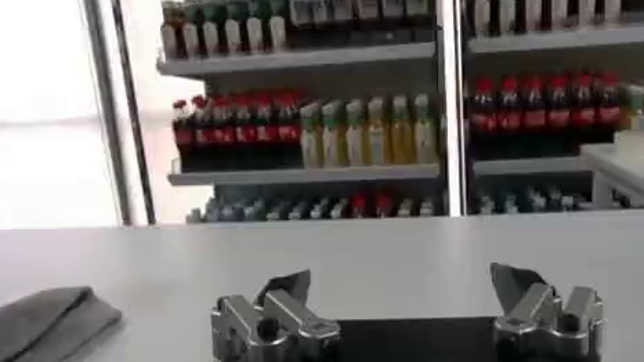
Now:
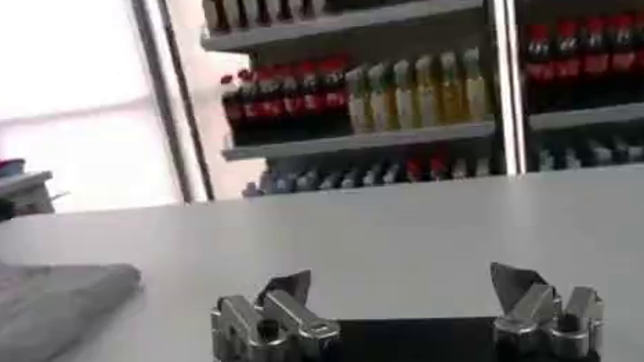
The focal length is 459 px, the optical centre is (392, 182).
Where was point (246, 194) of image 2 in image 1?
[190, 220]
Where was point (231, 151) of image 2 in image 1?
[178, 176]
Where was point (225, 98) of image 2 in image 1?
[177, 123]
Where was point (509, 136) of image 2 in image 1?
[452, 179]
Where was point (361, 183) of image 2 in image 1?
[308, 216]
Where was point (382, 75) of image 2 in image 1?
[335, 112]
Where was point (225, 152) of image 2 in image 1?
[172, 177]
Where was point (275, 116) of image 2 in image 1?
[226, 144]
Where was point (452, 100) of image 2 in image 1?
[401, 141]
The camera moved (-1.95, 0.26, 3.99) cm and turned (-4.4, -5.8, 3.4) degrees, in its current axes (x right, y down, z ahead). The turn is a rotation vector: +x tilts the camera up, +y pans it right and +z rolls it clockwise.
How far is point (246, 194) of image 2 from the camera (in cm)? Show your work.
In image 1: (190, 220)
Lens distortion: small
Corrected for the turn = (190, 220) rotated by (4.4, 5.8, -3.4) degrees = (245, 194)
Disparity in x = 245 - 246 = -1 px, too small to triangulate
Estimated depth ≈ 159.2 cm
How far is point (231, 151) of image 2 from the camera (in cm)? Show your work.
In image 1: (178, 176)
Lens distortion: small
Corrected for the turn = (178, 176) rotated by (4.4, 5.8, -3.4) degrees = (231, 152)
Disparity in y = 152 - 151 = 1 px, too small to triangulate
Estimated depth ≈ 150.9 cm
